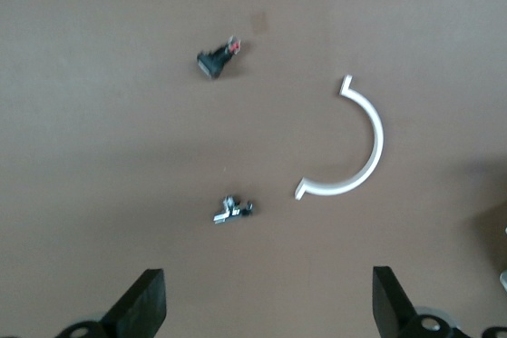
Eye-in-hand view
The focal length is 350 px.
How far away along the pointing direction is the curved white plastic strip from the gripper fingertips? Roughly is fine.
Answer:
Close to 37 centimeters.
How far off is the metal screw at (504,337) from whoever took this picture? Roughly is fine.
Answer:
About 10 centimeters.
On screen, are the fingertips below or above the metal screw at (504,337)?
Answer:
In the photo, the fingertips are above the metal screw at (504,337).
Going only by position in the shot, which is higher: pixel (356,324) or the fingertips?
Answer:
In the shot, the fingertips appear higher than pixel (356,324).
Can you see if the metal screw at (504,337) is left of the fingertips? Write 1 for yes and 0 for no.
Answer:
0
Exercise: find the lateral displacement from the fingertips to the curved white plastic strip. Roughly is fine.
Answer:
About 3 centimeters right, I think.
